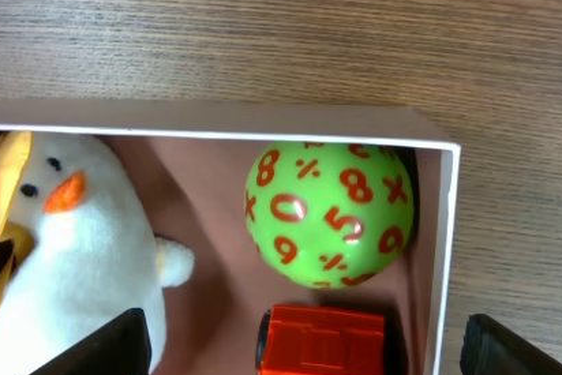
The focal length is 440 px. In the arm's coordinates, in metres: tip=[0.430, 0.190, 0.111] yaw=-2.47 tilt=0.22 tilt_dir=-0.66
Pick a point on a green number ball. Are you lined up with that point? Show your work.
Green number ball: pixel (332, 198)
Where the gripper would land: (322, 239)
Gap right in the image ≈ 0.003 m
Gap up in the image ≈ 0.015 m
Image right, in the arm's axes = (cos(yaw), sin(yaw)) = (cos(-2.47), sin(-2.47)) = (-0.783, -0.622)
Image up, in the arm's axes = (-sin(yaw), cos(yaw)) = (0.622, -0.783)
Move = gap right × image right + gap up × image up = 0.003 × (-0.783, -0.622) + 0.015 × (0.622, -0.783) = (0.007, -0.014) m
Target = tip + move = (0.430, 0.190) + (0.007, -0.014) = (0.437, 0.176) m
Length of the move = √(0.007² + (-0.014)²) = 0.016 m
Lined up (within 0.02 m)? 0.016 < 0.02, so yes
